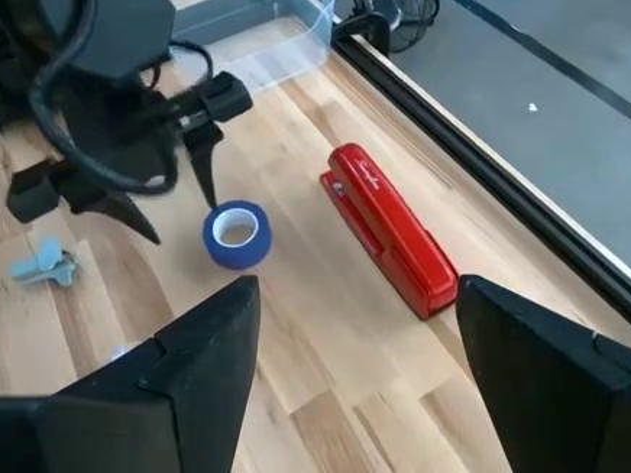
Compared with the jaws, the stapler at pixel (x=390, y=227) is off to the right.
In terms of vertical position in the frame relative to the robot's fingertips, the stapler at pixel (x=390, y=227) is further up.
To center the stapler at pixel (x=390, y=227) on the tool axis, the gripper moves 4.7 cm right and 9.3 cm down.
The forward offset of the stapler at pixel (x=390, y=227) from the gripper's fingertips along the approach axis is 26.8 cm.
